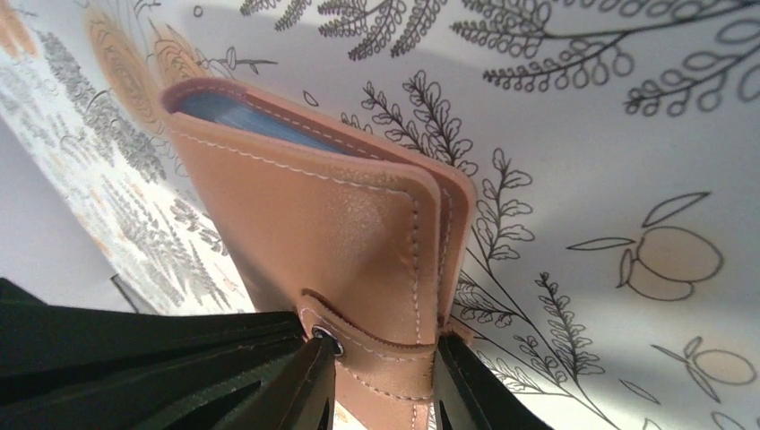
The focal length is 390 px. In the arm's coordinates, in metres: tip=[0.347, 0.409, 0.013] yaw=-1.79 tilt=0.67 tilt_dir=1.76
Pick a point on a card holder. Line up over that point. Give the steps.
Card holder: pixel (341, 212)
Where the gripper would land: (389, 355)
Gap right in the image ≈ -0.009 m
Gap up in the image ≈ 0.042 m
Image right, in the arm's axes = (cos(yaw), sin(yaw)) = (cos(-1.79), sin(-1.79)) = (-0.217, -0.976)
Image up, in the arm's axes = (-sin(yaw), cos(yaw)) = (0.976, -0.217)
Move = gap right * image right + gap up * image up = -0.009 * (-0.217, -0.976) + 0.042 * (0.976, -0.217) = (0.043, 0.000) m
New position = tip + move = (0.347, 0.409) + (0.043, 0.000) = (0.390, 0.409) m
Length of the move = sqrt(0.043^2 + 0.000^2) = 0.043 m
Already lined up (within 0.02 m)? 0.043 >= 0.02, so no
